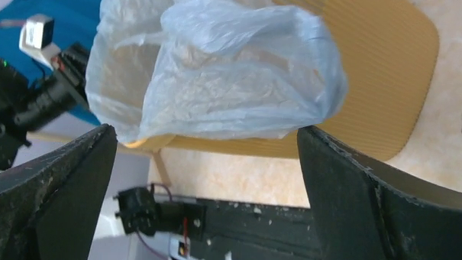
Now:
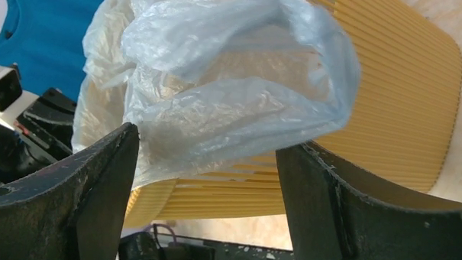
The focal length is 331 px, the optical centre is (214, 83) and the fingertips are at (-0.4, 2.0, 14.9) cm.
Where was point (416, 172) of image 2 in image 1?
[389, 135]
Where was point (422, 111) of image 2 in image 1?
[398, 81]
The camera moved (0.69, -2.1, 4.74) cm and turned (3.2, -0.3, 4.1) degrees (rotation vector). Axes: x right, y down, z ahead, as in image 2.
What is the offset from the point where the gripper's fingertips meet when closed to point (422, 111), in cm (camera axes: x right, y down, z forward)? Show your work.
Same point in image 1: (398, 81)
Lens distortion: small
With the camera's turn undone = (398, 81) rotated by (-3.2, 0.3, -4.1) degrees = (400, 86)
Disparity in y = 86 - 111 = -25 px
Pixels from centre = 86 - 83 = 3 px
Depth = (focal length · move down - pixels from centre · move ahead) / disparity = (331 · (-2.1) - 3 · 4.74) / (-25) = (-695.1 - 14.22) / (-25) = -709.32 / (-25) = 28.4 cm
Right of the camera ≈ 18.0 cm
Down from the camera ≈ 2.4 cm
Offset = (right, down, depth) - fingertips = (18.0, 2.4, 28.4) - (-0.4, 2.0, 14.9) = (18.4, 0.4, 13.5) cm
If I closed now, would that point be between the fingertips? no
